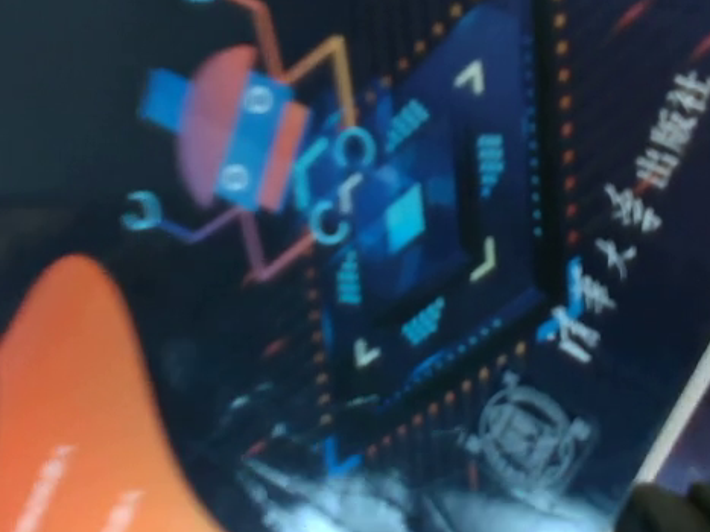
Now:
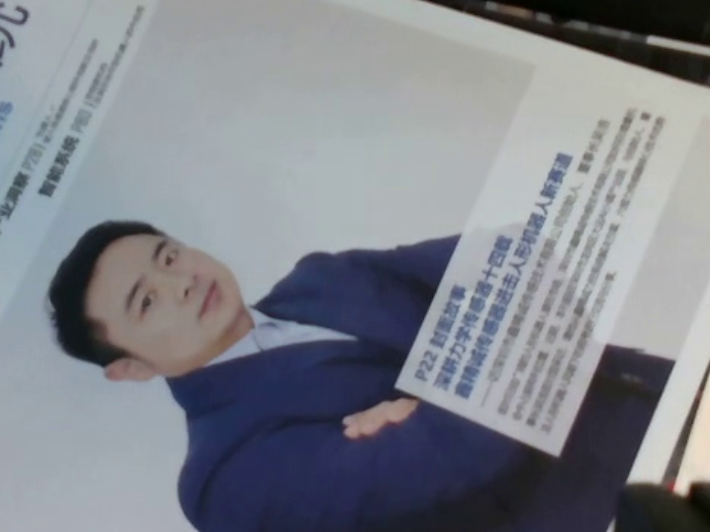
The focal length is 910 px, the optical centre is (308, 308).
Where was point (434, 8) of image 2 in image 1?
out of view
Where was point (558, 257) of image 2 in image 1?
out of view
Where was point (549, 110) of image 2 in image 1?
out of view
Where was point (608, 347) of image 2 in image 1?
out of view
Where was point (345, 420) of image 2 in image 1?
out of view
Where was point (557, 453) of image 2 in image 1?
out of view
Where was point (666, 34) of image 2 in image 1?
out of view
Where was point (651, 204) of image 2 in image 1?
out of view
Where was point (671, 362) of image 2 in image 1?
out of view
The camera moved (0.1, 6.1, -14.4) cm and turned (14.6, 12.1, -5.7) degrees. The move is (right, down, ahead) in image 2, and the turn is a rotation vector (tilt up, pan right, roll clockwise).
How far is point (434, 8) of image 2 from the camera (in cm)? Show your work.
Same point in image 1: out of view, so can't triangulate
Depth: about 29.8 cm
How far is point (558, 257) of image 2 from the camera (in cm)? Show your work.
Same point in image 1: out of view, so can't triangulate
Depth: about 27.2 cm
